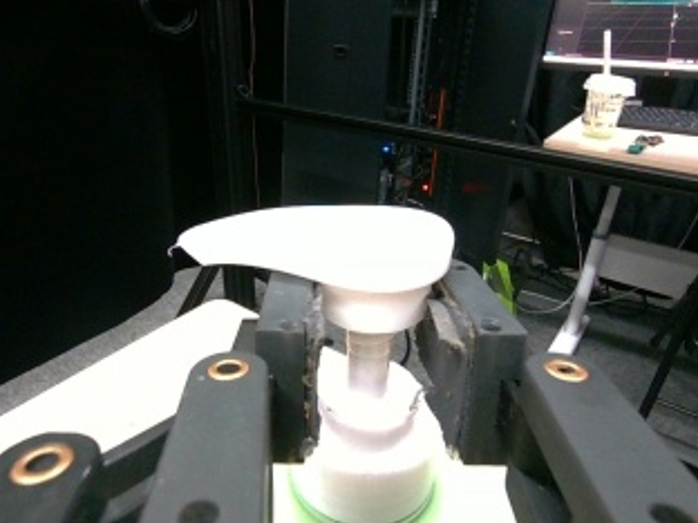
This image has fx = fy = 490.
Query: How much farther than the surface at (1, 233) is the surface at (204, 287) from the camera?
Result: The front-to-back separation from the surface at (1, 233) back to the surface at (204, 287) is 1.4ft.
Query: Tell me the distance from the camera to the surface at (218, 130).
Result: From the look of it, the surface at (218, 130) is 4.5ft from the camera.
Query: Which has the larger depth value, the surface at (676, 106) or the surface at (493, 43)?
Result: Between the surface at (493, 43) and the surface at (676, 106), the one that lies farther from the camera is the surface at (493, 43).
